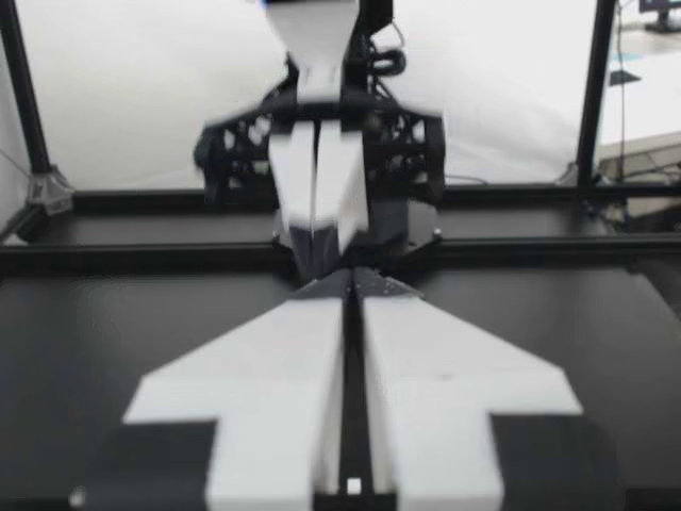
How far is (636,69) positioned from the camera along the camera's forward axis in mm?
1536

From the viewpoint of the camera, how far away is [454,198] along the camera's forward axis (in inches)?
36.10

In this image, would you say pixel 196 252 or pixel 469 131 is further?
pixel 469 131

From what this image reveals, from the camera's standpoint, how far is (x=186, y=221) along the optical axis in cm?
88.9

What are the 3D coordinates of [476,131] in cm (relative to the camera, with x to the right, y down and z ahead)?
(16.8, -17.7, 99.6)

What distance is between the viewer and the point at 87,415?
1.818 ft

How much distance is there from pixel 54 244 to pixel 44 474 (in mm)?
359

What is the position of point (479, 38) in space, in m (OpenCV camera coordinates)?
(0.161, -0.292, 0.930)

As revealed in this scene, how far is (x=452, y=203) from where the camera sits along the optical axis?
0.913 meters

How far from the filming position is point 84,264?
2.562ft

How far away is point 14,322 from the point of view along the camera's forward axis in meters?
0.683

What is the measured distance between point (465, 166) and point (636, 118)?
0.417 m

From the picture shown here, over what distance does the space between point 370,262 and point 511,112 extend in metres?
0.382

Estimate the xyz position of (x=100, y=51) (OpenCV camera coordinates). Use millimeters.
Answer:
(-354, -272, 920)

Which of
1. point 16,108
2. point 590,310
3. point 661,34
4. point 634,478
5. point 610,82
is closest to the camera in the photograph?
point 634,478

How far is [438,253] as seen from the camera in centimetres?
77.2

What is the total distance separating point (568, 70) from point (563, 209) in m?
0.196

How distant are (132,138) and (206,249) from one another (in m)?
0.303

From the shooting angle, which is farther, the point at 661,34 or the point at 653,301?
the point at 661,34

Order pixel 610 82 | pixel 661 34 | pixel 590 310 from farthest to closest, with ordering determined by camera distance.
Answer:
pixel 661 34 > pixel 610 82 > pixel 590 310

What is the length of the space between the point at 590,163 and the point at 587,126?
0.053m

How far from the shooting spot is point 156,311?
2.273ft

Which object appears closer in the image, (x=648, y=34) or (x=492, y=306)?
(x=492, y=306)
